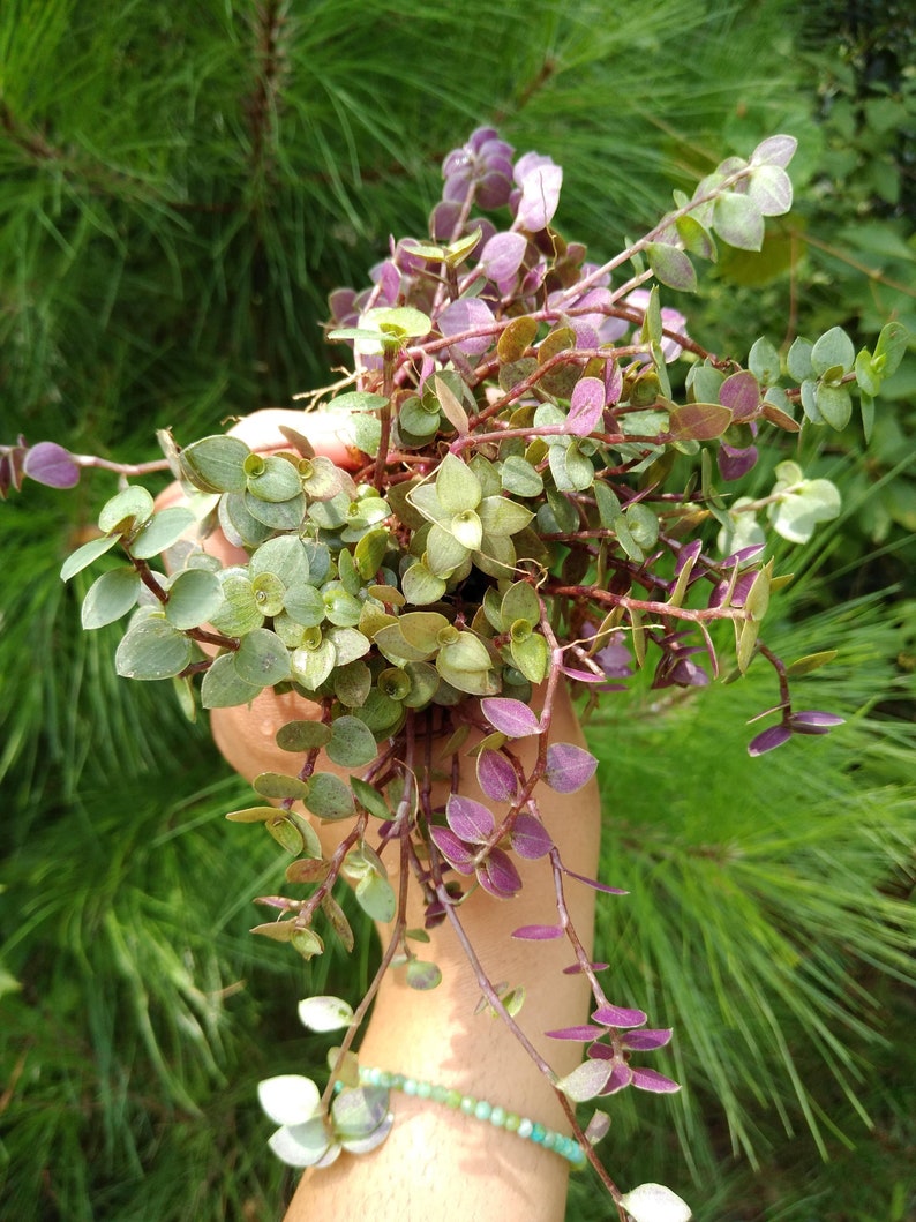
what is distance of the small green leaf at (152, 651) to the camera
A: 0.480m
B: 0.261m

B

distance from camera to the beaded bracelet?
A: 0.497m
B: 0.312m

B

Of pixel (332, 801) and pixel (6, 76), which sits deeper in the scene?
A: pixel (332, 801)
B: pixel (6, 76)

B

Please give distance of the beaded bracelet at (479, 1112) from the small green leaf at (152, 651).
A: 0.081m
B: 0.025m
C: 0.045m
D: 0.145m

D

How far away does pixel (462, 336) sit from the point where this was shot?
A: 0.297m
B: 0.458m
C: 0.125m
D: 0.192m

A

